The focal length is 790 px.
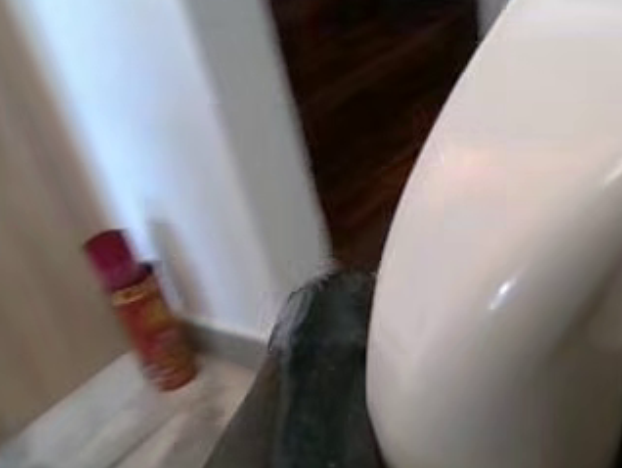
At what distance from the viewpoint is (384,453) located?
60mm

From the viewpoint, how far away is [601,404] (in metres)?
0.056

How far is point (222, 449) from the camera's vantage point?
0.211ft

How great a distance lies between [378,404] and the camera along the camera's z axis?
6.0 centimetres

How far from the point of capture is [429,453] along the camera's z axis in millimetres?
57
